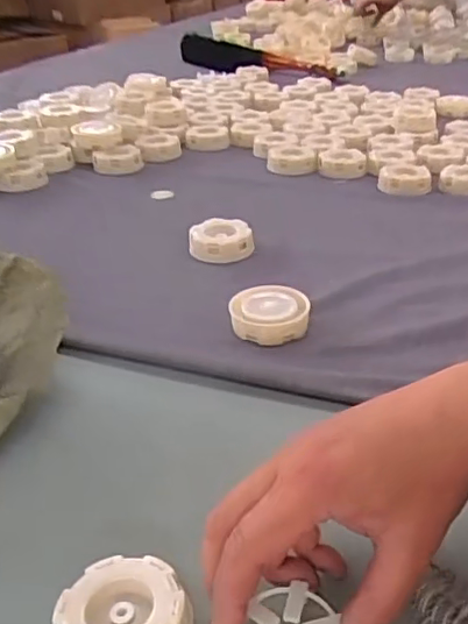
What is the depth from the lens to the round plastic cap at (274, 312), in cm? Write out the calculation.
Opposite edges: (229, 315), (310, 315)
Physical span across the view ≈ 6.7 cm
Span in the image = 310 − 229 = 81 px
Focal length ≈ 650 px
Distance = focal length × physical span ÷ span in the image = 650 × 6.7 ÷ 81 = 53.8 cm
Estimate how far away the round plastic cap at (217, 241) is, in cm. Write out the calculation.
Opposite edges: (188, 241), (254, 241)
Physical span across the view ≈ 6.7 cm
Span in the image = 254 − 188 = 66 px
Distance = focal length × physical span ÷ span in the image = 650 × 6.7 ÷ 66 = 66.0 cm
